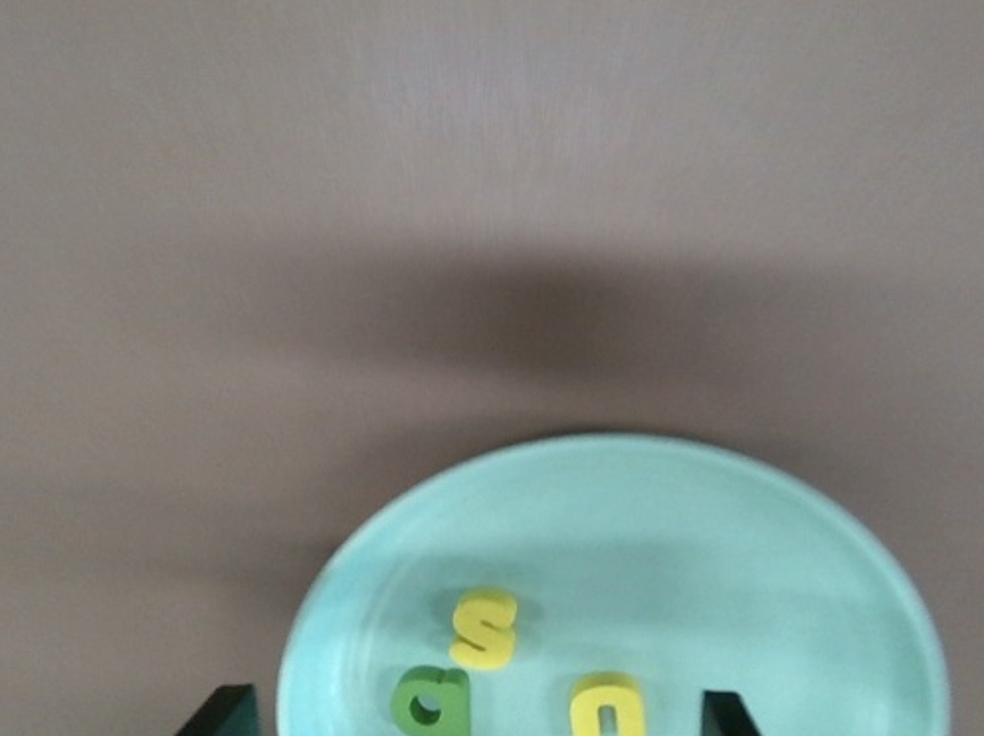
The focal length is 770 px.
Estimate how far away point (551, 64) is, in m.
0.191
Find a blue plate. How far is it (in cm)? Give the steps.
Pixel: (680, 566)
Opposite edges: (282, 669), (943, 669)
Span in the image = 943 - 282 = 661 px
Real span ≈ 18.7 cm
Depth = focal length * real span / span in the image = 770 * 18.7 / 661 = 21.8 cm
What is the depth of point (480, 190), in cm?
20.1
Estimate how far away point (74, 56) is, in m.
0.195
